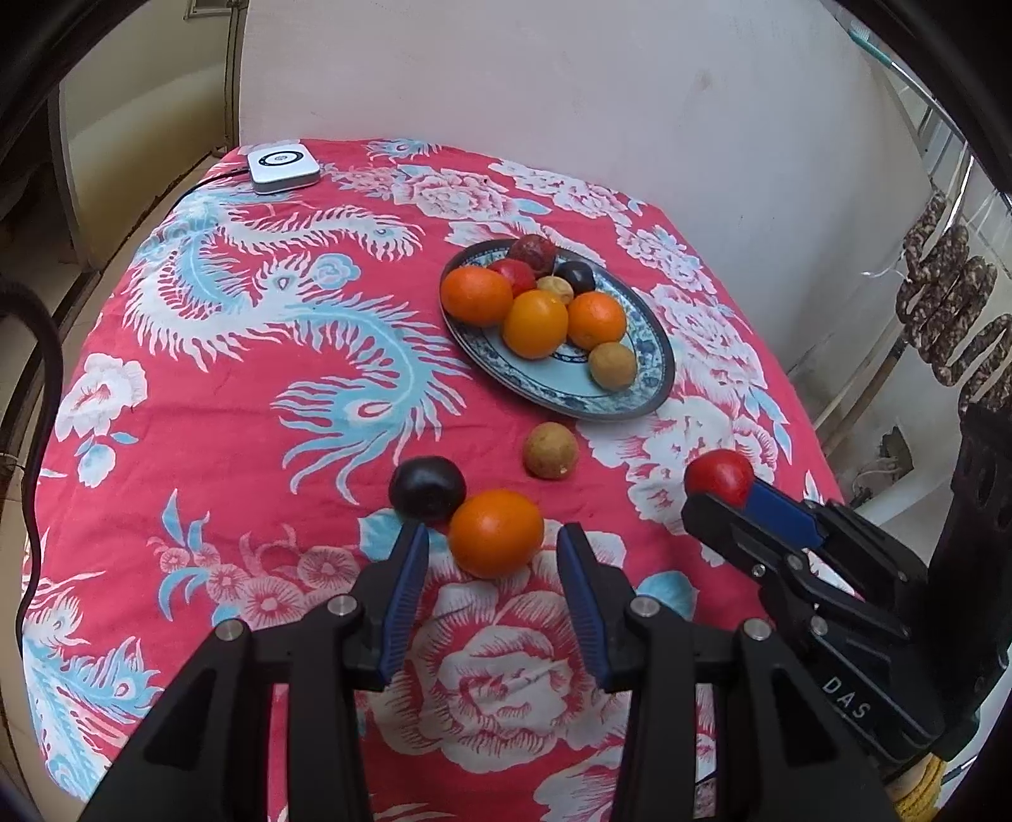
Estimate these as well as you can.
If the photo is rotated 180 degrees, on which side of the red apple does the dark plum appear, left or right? Right
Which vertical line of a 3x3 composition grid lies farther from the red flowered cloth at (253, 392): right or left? Right
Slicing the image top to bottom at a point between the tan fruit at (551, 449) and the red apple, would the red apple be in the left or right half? Right
